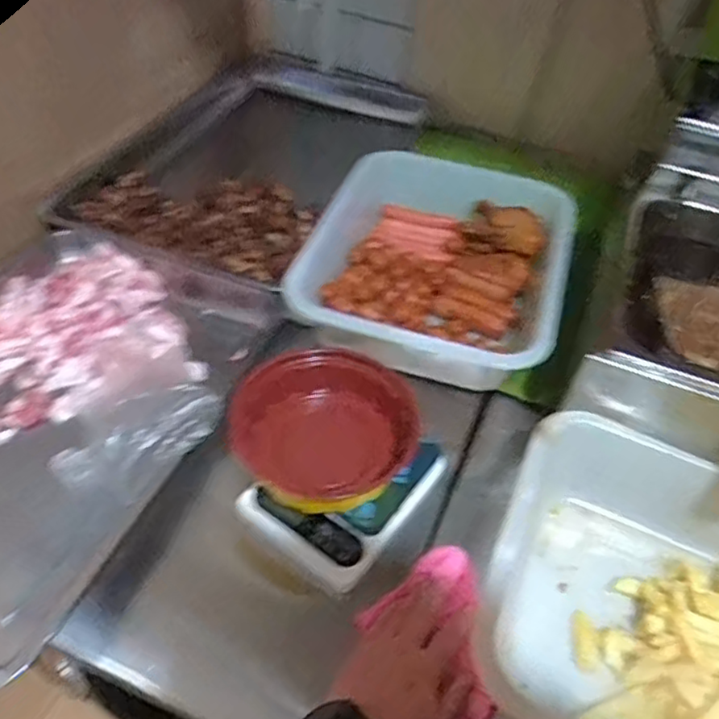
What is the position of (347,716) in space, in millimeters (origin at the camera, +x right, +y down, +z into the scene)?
(-9, 261, 469)

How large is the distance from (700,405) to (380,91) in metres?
0.867

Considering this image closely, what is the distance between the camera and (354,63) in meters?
1.238

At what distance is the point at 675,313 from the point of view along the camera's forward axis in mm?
736

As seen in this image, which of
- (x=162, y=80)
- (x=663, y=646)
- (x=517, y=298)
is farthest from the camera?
(x=162, y=80)

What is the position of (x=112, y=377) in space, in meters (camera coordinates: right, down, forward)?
(-0.260, 0.019, 0.674)

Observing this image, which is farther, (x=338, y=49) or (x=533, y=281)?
(x=338, y=49)

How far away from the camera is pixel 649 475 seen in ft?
1.985

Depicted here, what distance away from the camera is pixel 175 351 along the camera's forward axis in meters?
0.695

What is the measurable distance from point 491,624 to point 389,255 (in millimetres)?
525

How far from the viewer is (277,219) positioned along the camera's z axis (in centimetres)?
89.5

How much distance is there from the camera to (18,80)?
975 mm

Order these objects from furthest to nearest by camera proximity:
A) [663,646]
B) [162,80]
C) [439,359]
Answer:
[162,80], [439,359], [663,646]

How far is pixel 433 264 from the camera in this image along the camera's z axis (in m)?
0.863

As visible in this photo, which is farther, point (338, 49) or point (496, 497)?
point (338, 49)

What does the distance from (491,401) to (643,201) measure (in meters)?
0.327

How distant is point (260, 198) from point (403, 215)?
21.3 cm

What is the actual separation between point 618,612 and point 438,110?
1.033 m

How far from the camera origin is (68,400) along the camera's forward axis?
0.670 meters

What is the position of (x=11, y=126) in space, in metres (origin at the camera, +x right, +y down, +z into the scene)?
(-0.541, -0.363, 0.996)

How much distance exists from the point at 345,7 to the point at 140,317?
759mm

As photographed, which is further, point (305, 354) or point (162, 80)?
point (162, 80)

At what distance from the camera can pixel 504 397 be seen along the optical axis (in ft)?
2.453
